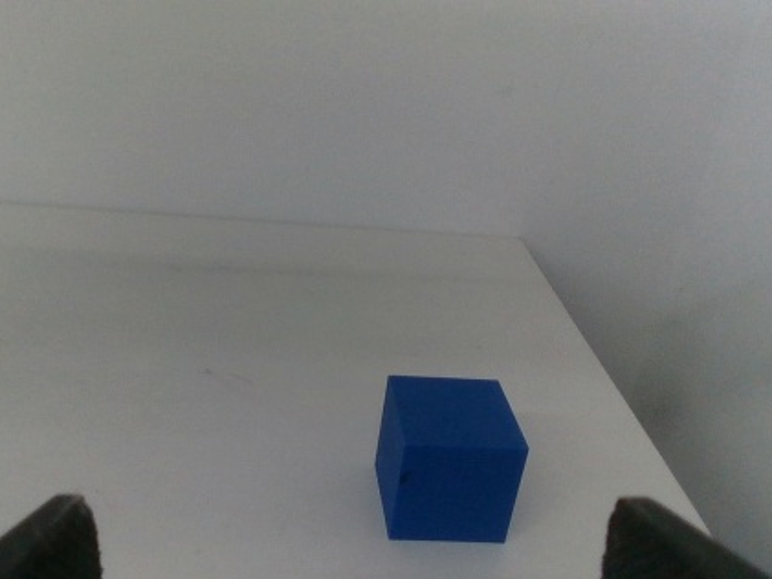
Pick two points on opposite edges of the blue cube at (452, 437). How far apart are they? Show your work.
Physical size ≈ 6.9 cm
Edges: (448, 542), (455, 379)
Apparent size = sqrt((455 - 448)^2 + (542 - 379)^2) = 163 px
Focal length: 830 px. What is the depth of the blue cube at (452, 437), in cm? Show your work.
Distance = focal length * physical size / apparent size = 830 * 6.9 / 163 = 35.1 cm
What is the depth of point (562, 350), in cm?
50.6
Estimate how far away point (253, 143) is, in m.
0.609
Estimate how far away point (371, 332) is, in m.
0.501
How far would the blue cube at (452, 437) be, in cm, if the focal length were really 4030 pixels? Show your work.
Distance = focal length * physical size / apparent size = 4030 * 6.9 / 163 = 170.6 cm
